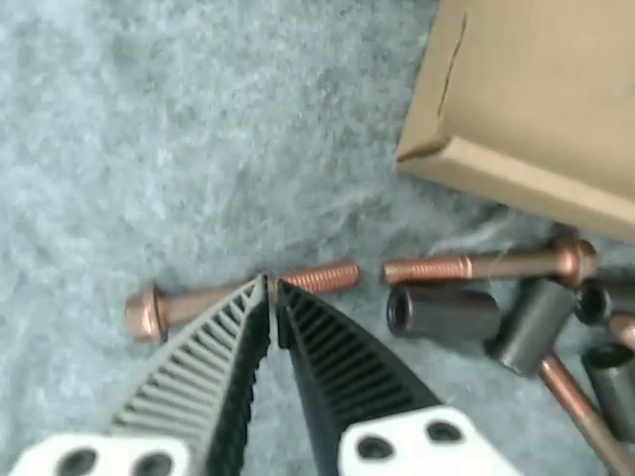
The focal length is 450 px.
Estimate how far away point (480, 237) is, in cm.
15.4
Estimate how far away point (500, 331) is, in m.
0.162
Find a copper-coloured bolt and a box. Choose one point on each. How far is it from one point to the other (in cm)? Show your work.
Copper-coloured bolt: at (570, 262), depth ≈ 15.5 cm
Box: at (521, 118), depth ≈ 16.1 cm
Offset across the image ≈ 5.3 cm
Depth offset = 16.1 - 15.5 = 0.6 cm
Distance = √(offset across the image² + depth offset²) = √(5.3² + 0.6²) = 5.3 cm
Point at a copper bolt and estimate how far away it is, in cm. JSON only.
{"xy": [557, 377], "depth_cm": 16.3}
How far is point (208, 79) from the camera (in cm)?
14.4
